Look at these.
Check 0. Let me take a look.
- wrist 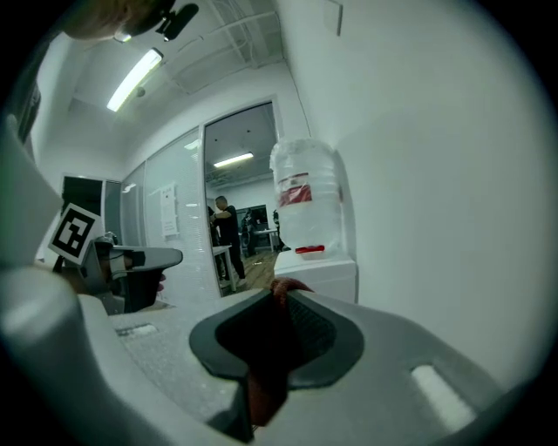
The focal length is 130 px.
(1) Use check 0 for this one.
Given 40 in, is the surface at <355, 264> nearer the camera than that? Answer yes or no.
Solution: Yes
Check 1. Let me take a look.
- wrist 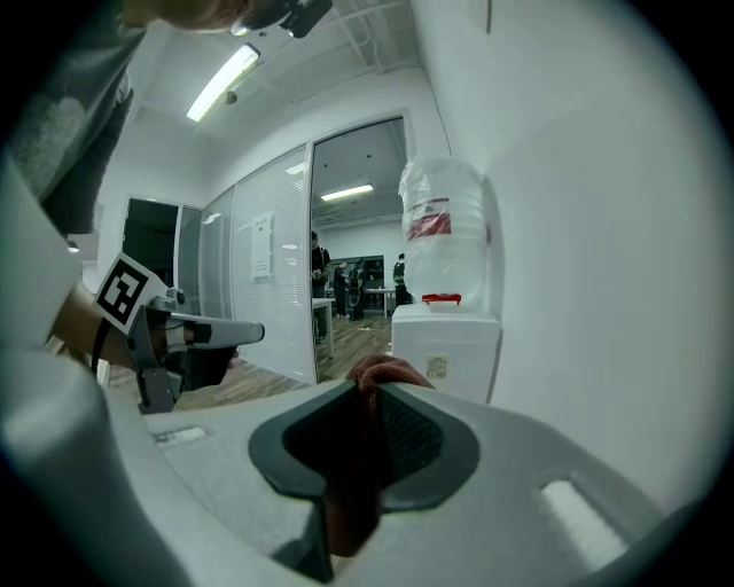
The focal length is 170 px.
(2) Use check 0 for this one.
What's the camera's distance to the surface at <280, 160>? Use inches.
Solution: About 18.0 in
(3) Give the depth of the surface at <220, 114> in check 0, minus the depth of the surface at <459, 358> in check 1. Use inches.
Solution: 32.8 in
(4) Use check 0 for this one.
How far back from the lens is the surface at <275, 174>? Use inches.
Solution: About 19.7 in
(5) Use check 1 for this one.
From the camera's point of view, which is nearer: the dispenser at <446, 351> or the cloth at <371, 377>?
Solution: The cloth
